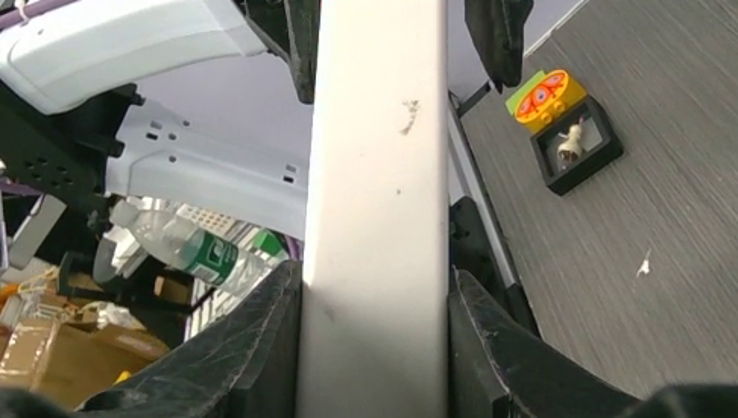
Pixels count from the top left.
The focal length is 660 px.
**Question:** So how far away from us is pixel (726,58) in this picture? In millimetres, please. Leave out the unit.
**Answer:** 509

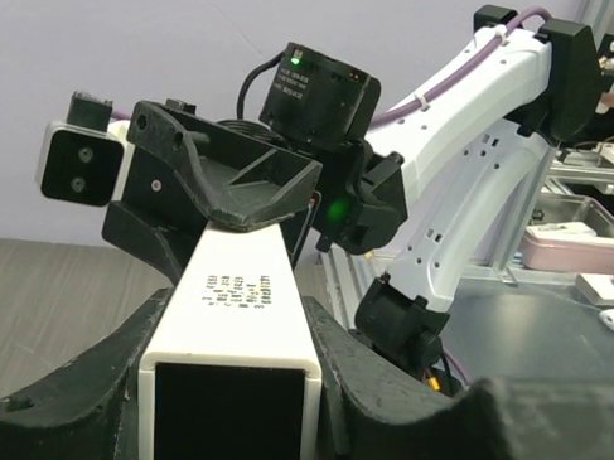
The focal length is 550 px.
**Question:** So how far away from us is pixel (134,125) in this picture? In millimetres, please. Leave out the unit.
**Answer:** 270

